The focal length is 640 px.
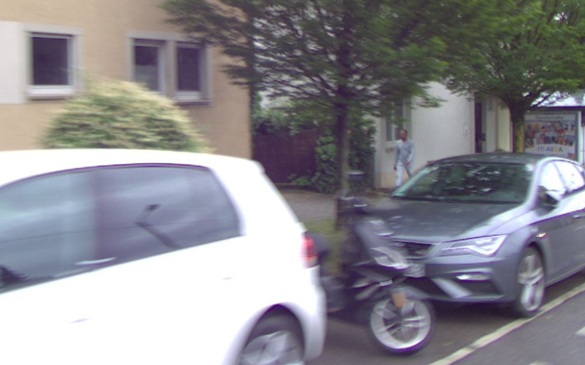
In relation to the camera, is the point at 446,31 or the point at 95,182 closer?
the point at 95,182

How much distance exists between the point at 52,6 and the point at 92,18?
0.77 m

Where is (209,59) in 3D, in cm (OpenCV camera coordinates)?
(-161, -230, 1225)

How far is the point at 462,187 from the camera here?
849 cm

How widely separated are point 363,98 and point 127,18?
4.42m

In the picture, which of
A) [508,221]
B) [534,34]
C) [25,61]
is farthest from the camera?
[534,34]

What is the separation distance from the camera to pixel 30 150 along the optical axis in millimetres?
2811

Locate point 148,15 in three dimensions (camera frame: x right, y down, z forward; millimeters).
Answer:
(-2527, -2846, 10871)

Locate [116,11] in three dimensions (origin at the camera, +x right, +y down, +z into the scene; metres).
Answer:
(-2.95, -2.79, 10.31)

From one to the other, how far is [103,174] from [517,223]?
436 centimetres

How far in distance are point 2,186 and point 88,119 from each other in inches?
121

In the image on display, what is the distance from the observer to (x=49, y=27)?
928 cm

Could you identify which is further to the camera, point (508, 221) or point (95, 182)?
point (508, 221)

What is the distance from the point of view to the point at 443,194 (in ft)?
23.6

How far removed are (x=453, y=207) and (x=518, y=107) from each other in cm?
1066

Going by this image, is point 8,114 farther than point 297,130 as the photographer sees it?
No

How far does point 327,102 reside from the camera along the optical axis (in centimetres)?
975

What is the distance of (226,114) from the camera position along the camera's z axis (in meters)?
12.8

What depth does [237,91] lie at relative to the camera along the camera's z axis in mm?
12929

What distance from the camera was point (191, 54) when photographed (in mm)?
13071

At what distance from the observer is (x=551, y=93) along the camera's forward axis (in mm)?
15383

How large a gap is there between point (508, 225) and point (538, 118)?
13.2 m

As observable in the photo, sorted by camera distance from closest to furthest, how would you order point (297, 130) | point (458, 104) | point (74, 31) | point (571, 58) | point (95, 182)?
point (95, 182)
point (74, 31)
point (571, 58)
point (297, 130)
point (458, 104)
